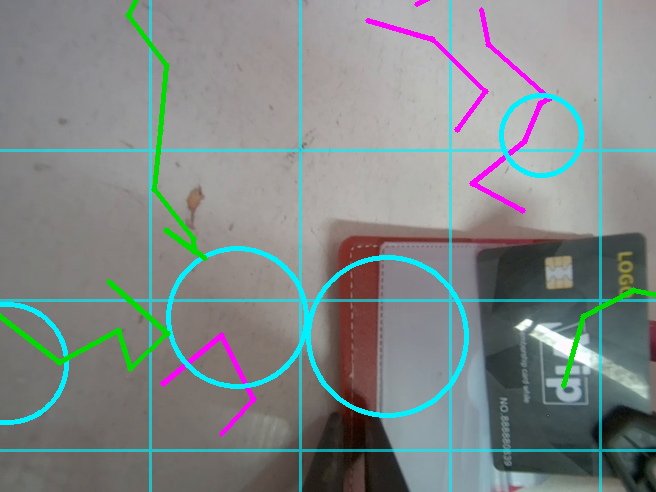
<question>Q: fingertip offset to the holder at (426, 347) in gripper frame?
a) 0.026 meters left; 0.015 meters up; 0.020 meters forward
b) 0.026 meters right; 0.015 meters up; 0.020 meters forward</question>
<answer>b</answer>
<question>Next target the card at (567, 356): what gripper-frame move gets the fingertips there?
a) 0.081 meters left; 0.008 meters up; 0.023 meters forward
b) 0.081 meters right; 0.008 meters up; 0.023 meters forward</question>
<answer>b</answer>
